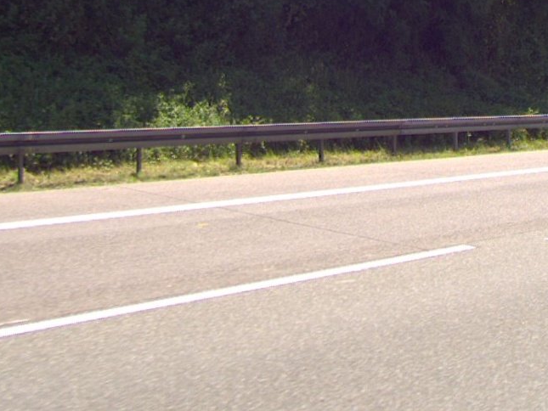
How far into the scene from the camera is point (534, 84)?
2661 centimetres

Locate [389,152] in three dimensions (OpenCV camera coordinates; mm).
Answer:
(2508, -1097, 18093)

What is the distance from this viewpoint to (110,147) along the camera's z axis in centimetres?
1357

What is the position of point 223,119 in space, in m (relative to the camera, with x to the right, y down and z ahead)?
(-1.03, -1.69, 17.15)

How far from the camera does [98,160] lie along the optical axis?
50.5 feet

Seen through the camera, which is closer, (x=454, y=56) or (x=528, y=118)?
(x=528, y=118)

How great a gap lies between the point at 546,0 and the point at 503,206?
2376 centimetres

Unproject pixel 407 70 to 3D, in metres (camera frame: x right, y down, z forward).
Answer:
(3.83, -3.67, 23.72)

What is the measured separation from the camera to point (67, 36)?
1826 cm

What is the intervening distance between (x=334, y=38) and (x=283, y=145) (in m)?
6.42

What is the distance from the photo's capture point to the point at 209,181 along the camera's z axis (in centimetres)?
1320

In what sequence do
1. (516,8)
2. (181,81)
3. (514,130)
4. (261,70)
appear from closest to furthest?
1. (181,81)
2. (261,70)
3. (514,130)
4. (516,8)

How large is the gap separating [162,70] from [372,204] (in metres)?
9.19

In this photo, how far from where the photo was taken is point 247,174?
45.9ft

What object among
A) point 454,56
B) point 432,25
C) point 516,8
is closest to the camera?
point 454,56

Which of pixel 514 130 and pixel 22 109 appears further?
pixel 514 130

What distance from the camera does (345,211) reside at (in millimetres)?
9948

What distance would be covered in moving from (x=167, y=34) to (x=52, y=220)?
10694 mm

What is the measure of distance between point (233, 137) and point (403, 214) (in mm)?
5778

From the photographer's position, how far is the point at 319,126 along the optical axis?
1612cm

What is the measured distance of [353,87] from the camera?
68.4 feet

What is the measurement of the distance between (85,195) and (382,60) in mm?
13868

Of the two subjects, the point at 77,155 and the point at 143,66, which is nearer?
the point at 77,155
